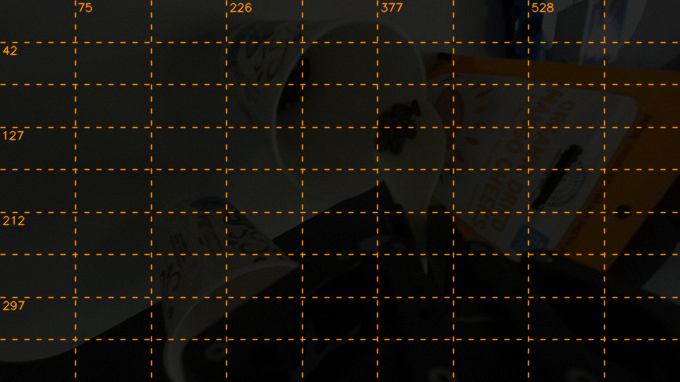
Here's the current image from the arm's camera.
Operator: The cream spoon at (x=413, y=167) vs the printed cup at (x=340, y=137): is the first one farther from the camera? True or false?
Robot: false
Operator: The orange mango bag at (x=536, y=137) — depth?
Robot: 10.0 inches
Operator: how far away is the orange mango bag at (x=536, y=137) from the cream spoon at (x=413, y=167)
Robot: 4.8 inches
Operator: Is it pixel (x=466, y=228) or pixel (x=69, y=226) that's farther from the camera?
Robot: pixel (x=466, y=228)
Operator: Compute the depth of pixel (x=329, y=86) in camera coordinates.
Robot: 10.2 inches
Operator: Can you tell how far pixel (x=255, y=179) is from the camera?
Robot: 12.0 inches
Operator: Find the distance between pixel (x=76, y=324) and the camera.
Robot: 10.9 inches
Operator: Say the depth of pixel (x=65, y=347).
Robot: 11.1 inches
